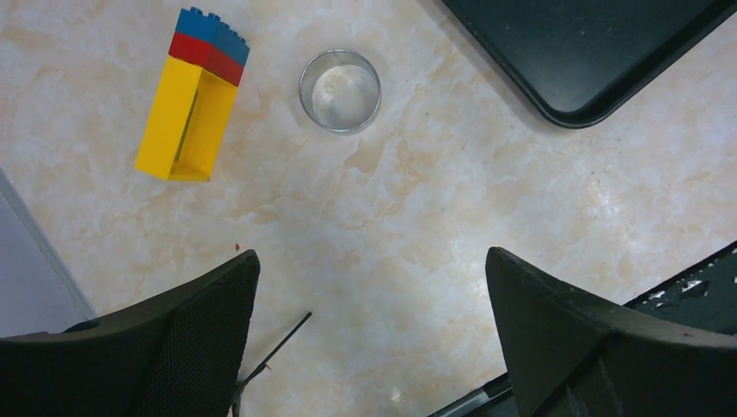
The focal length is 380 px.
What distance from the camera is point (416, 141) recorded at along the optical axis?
34.7 centimetres

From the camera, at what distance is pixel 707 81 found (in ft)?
1.050

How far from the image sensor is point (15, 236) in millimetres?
395

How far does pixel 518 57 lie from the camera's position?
333mm

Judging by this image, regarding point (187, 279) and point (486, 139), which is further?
point (187, 279)

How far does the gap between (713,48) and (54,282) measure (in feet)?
2.237

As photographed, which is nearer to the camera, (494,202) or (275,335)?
(494,202)

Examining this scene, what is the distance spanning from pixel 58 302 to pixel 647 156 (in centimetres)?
61.4

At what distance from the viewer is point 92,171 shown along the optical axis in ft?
1.242

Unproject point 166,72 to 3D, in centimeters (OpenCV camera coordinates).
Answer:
(-16.7, -10.9, 29.9)

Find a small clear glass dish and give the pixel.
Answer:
(340, 89)

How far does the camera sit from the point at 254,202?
365mm

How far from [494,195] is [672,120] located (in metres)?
0.166

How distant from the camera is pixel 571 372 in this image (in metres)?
0.085

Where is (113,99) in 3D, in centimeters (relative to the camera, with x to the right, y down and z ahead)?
(-26.2, -10.9, 37.2)

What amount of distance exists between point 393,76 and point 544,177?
0.542 feet

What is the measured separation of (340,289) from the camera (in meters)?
0.362
